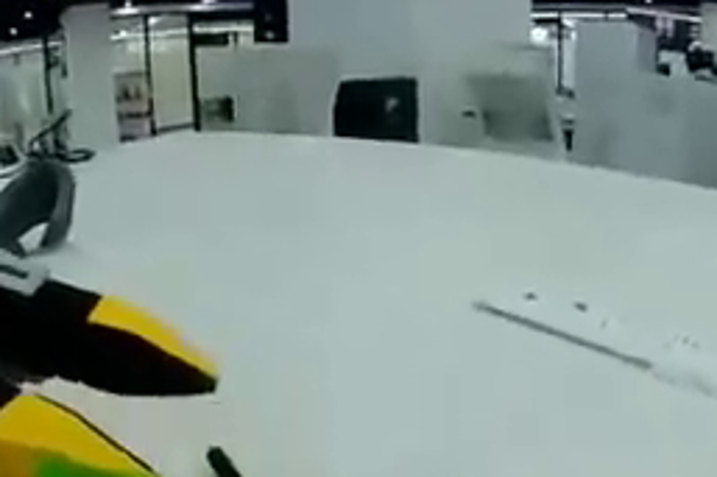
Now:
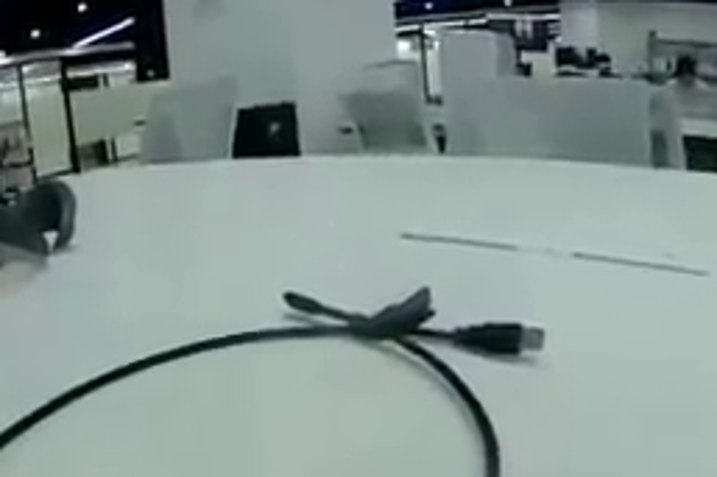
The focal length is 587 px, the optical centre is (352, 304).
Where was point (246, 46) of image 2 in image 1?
[369, 15]
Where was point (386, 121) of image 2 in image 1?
[512, 109]
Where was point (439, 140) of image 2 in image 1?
[567, 136]
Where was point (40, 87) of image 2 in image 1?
[166, 40]
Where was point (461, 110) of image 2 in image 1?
[594, 105]
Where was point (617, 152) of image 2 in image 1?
out of view
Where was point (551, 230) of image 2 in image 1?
[703, 321]
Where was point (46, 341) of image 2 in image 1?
out of view
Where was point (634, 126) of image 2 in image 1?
out of view
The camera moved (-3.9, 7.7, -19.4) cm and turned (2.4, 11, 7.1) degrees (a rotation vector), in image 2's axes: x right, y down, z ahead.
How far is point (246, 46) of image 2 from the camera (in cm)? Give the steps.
Same point in image 1: (369, 15)
Lens distortion: too large to triangulate
Estimated depth ~ 288.6 cm
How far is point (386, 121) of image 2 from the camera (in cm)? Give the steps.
Same point in image 1: (512, 109)
Lens distortion: too large to triangulate
Estimated depth ~ 268.6 cm
